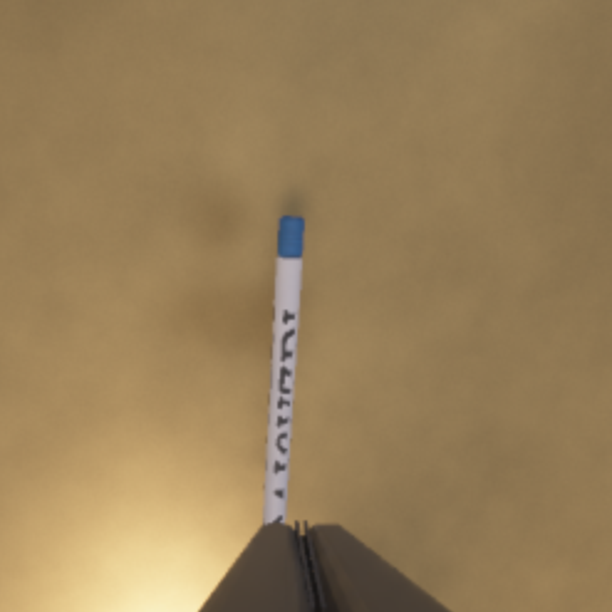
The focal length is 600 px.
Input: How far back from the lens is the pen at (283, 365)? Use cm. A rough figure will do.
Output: around 19 cm
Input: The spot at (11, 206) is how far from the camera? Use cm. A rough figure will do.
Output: around 18 cm
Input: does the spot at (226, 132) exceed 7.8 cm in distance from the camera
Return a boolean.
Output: true
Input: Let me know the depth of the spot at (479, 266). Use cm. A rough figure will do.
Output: around 20 cm
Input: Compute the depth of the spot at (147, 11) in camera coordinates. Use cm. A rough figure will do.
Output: around 18 cm
